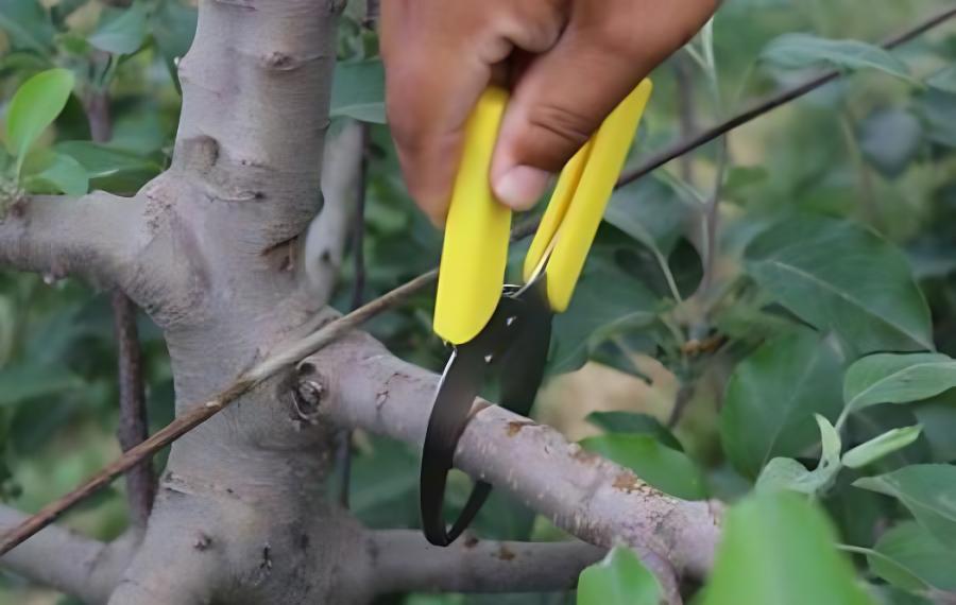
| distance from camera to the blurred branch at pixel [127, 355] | 70.0 cm. |
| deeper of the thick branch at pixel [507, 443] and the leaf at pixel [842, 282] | The leaf. |
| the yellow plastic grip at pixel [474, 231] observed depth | 52.2 cm. |
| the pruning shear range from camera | 55.7 cm. |
